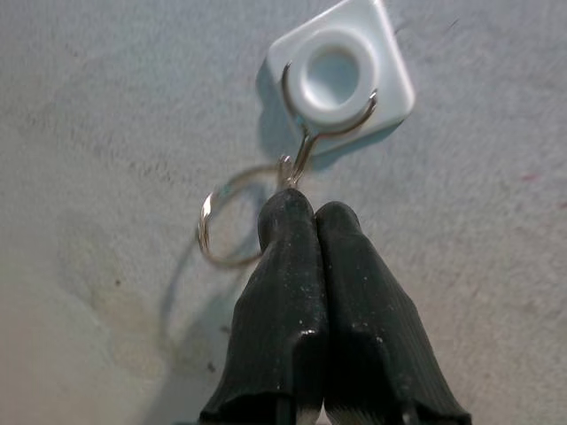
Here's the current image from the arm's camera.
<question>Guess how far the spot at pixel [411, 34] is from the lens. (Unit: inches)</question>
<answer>I'd say 4.1 in.</answer>
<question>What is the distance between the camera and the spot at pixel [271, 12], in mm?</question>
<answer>Around 119 mm.</answer>
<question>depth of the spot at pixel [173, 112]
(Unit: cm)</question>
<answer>It's roughly 14.4 cm from the lens.</answer>
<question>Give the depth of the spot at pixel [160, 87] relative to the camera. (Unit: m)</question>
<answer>0.144 m.</answer>
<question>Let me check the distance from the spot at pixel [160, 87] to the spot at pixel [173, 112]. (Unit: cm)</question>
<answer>About 1.2 cm.</answer>
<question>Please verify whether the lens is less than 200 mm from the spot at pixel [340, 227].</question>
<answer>yes</answer>
